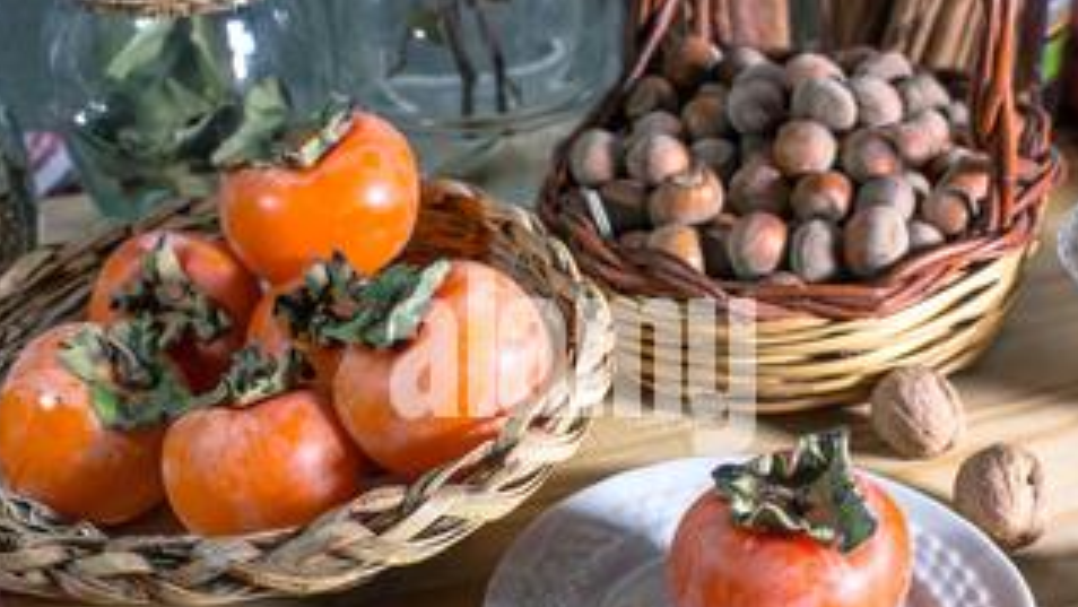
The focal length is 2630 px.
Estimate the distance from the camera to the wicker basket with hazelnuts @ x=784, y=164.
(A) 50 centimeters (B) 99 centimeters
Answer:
B
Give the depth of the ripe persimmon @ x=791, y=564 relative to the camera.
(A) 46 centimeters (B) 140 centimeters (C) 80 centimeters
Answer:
C
